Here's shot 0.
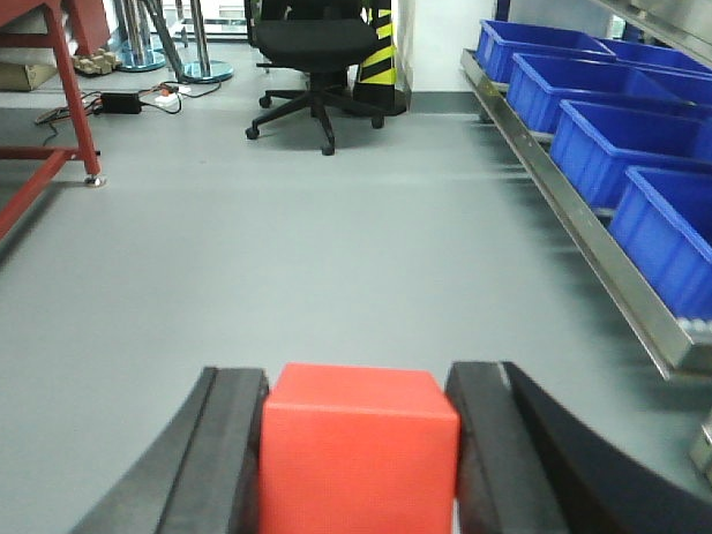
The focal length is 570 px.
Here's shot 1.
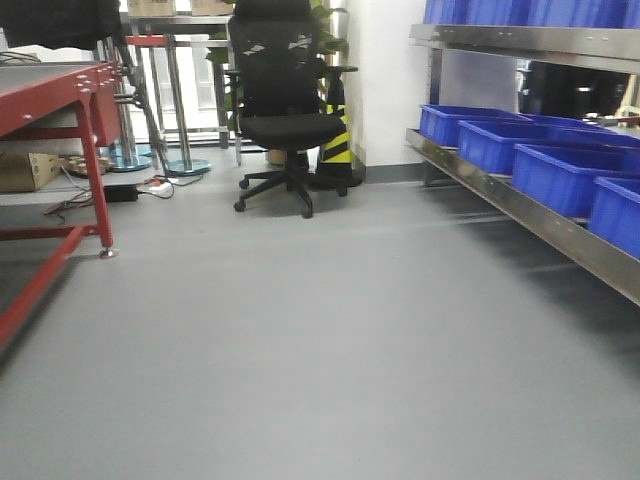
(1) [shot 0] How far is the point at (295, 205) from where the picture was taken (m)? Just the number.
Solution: 2.10
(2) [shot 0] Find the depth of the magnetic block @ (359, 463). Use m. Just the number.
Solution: 0.10
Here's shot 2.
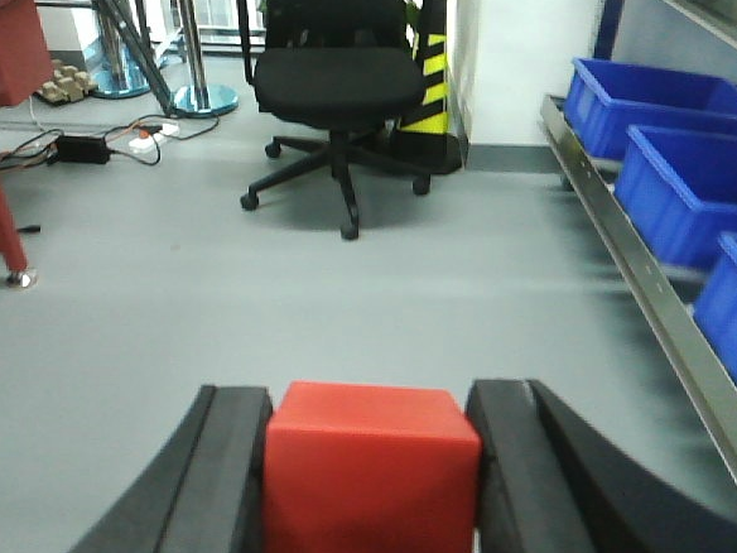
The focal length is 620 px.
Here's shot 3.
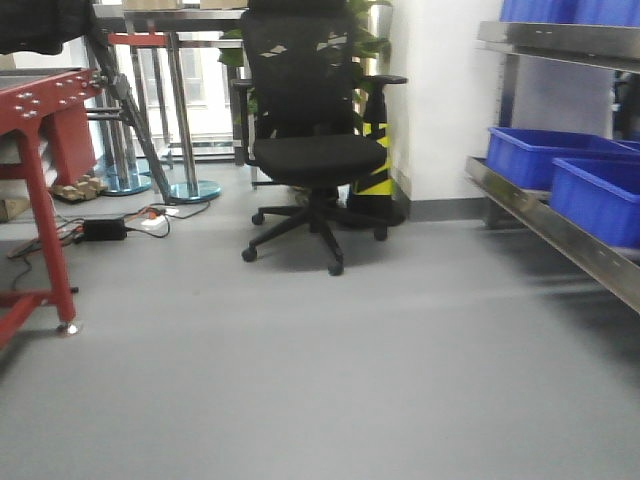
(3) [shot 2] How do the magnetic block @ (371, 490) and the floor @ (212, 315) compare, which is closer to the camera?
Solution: magnetic block
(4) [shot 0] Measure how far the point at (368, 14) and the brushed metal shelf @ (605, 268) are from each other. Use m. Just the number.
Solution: 1.87
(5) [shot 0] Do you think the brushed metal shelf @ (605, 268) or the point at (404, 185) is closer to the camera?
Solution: brushed metal shelf @ (605, 268)
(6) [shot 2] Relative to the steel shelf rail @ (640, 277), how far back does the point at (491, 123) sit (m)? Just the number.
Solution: 0.89
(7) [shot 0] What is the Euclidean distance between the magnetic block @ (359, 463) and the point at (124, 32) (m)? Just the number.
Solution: 3.98
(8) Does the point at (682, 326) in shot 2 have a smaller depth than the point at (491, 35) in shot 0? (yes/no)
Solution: Yes
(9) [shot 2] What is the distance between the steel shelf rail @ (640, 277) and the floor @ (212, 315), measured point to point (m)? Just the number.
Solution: 1.04
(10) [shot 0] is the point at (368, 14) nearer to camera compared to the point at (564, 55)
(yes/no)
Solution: No
